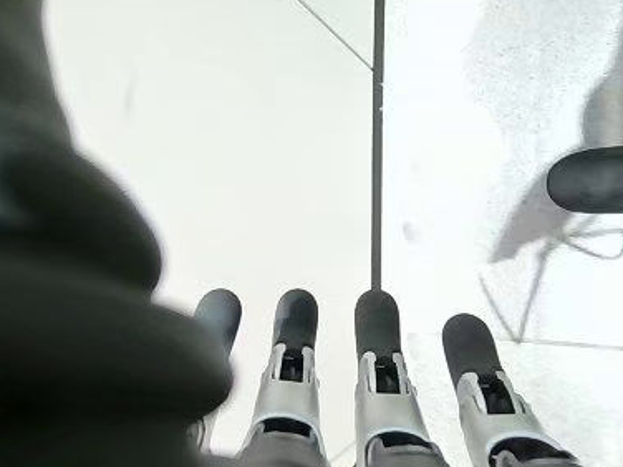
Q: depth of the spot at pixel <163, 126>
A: 0.291 m
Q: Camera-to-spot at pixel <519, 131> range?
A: 0.561 m
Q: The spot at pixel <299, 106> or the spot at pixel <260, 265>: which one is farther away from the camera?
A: the spot at pixel <299, 106>
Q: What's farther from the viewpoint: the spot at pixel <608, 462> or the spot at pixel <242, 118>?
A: the spot at pixel <608, 462>
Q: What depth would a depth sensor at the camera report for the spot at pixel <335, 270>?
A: 0.473 m
